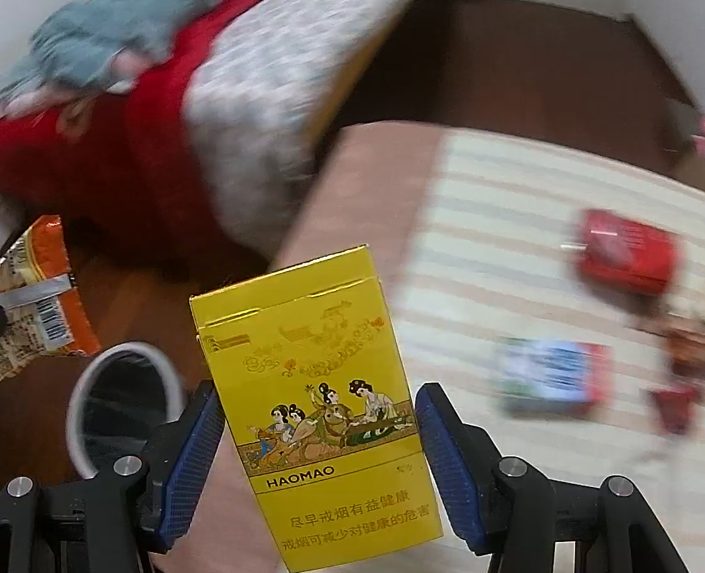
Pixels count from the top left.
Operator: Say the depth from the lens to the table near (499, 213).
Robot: roughly 37.9cm
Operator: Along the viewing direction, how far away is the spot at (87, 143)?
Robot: roughly 64.8cm
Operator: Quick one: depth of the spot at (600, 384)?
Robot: roughly 24.7cm
